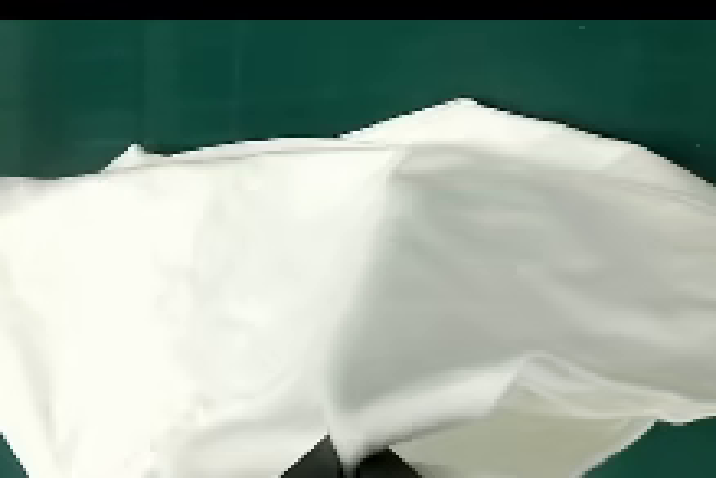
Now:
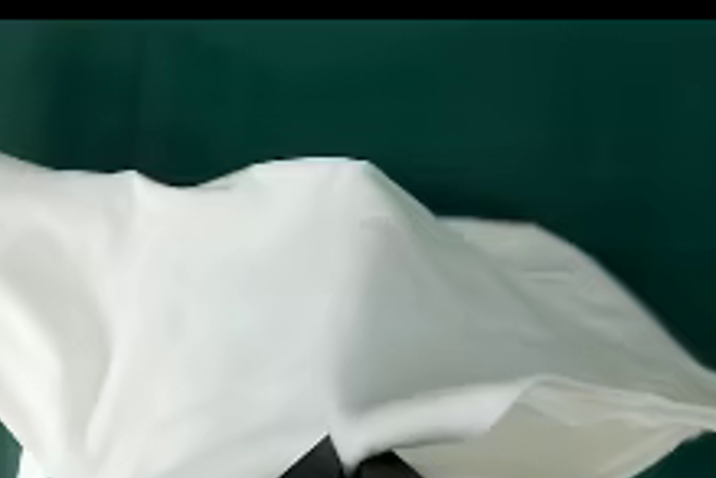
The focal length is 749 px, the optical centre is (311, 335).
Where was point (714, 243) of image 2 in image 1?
out of view
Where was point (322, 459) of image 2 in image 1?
on the gripper
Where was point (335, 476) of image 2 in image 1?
on the gripper
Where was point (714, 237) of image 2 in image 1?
out of view
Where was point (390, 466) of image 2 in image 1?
on the gripper
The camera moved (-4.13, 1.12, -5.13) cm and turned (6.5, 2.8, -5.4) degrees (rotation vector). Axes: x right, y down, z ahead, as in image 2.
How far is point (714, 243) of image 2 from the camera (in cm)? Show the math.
Same point in image 1: out of view, so can't triangulate
Depth ~ 36.4 cm
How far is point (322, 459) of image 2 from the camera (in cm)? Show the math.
Same point in image 1: it moves with the camera, so can't triangulate
Depth ~ 14.7 cm
